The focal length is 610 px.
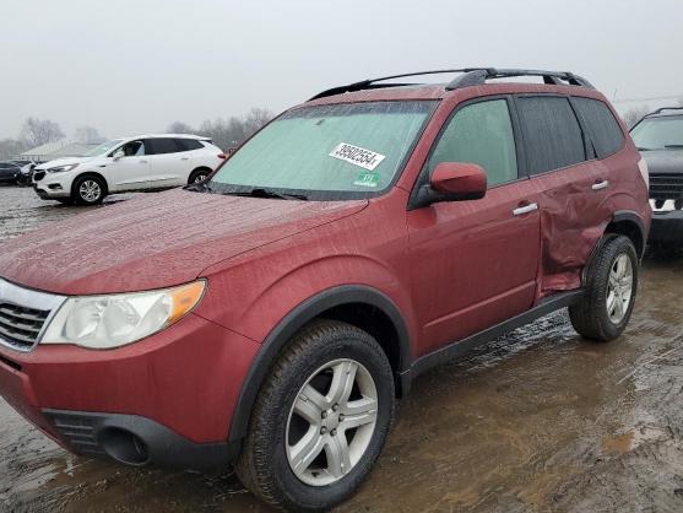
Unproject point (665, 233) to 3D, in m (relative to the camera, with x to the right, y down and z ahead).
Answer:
(3.24, -0.23, 6.19)

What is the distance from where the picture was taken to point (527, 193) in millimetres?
3355

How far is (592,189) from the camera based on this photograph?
12.6 ft

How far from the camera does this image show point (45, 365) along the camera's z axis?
79.0 inches

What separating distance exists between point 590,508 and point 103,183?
13.7 metres

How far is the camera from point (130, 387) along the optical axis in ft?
6.49

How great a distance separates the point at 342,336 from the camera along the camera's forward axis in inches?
93.9

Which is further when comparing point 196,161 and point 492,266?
point 196,161

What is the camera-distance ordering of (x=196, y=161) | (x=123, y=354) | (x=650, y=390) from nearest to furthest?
(x=123, y=354)
(x=650, y=390)
(x=196, y=161)

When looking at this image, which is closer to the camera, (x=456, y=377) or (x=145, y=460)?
(x=145, y=460)

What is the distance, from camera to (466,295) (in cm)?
302

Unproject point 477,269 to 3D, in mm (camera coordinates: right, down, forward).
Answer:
(679, 64, 3050)

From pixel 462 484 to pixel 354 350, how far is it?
79cm

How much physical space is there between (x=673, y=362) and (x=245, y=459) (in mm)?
2983

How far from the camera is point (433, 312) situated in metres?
2.86

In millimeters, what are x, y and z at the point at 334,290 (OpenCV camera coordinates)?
(-29, 131, 2358)

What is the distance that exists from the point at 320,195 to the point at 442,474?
4.51ft

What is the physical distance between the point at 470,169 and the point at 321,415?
1.23 metres

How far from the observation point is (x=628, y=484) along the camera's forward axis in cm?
261

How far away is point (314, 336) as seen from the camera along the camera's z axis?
2319mm

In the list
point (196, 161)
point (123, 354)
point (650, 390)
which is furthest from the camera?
point (196, 161)

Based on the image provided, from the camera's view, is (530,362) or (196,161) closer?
(530,362)

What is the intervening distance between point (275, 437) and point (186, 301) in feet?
1.98
